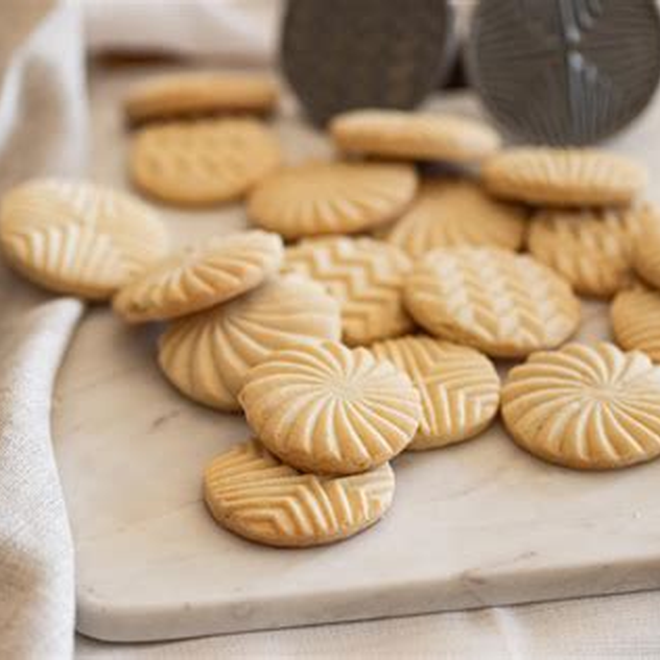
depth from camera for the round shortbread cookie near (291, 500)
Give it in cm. Roughly 59.7 cm from the viewpoint.
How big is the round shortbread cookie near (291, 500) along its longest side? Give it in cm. Estimated 5.8 cm.
